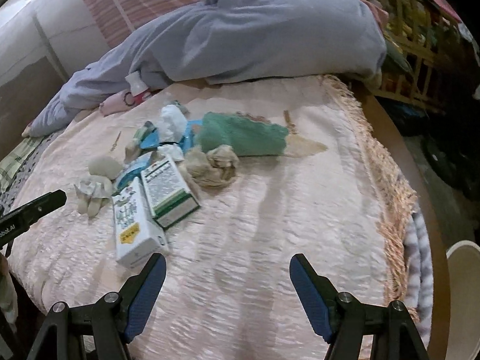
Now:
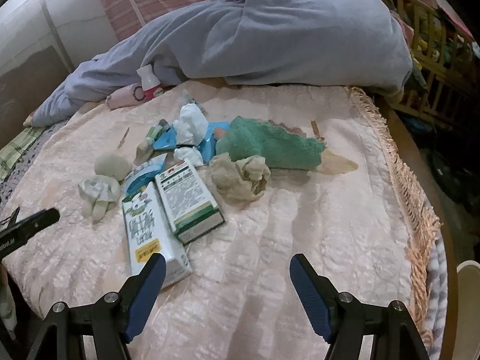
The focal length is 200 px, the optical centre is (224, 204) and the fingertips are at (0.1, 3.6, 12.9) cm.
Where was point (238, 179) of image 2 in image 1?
[208, 167]
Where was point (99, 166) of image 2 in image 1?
[93, 168]
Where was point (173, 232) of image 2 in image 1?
[152, 217]
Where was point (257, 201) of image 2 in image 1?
[228, 187]
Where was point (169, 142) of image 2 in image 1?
[154, 141]
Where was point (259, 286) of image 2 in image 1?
[226, 261]
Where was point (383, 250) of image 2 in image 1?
[352, 225]
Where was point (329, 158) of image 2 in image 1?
[299, 143]
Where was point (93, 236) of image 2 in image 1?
[89, 230]
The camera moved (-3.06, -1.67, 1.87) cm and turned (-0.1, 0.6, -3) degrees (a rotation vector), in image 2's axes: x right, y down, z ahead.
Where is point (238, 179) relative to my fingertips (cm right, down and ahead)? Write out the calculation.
Same point in image 1: (208, 167)
Lens distortion: small
With the camera's turn undone = (208, 167) rotated by (0.1, -0.6, 3) degrees = (208, 166)
Shift in x = 208 - 238 = -30 px
Pixels from centre = 208 - 224 = -16 px
Depth = (focal length * move right - pixels from centre * move ahead) / shift = (200 * (-3.06) - (-16) * 1.87) / (-30) = (-612 - (-29.92)) / (-30) = -582.08 / (-30) = 19.4 cm
Right of the camera = (x - centre x) * depth / focal length = (238 - 224) * 19.4 / 200 = 1.4 cm
Down from the camera = (y - centre y) * depth / focal length = (179 - 204) * 19.4 / 200 = -2.4 cm
Offset = (right, down, depth) - fingertips = (1.4, -2.4, 19.4) - (0.1, 3.6, 12.9) = (1.3, -6.0, 6.5) cm
Between the fingers? no
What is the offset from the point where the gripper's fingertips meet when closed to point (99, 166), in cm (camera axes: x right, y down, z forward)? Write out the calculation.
Same point in image 1: (93, 168)
Lens distortion: too large to triangulate
Depth by eye ~ 27.2 cm
Right of the camera ~ -20.2 cm
Down from the camera ~ -6.2 cm
Offset = (right, down, depth) - fingertips = (-20.2, -6.2, 27.2) - (0.1, 3.6, 12.9) = (-20.3, -9.8, 14.3) cm
Between the fingers? no
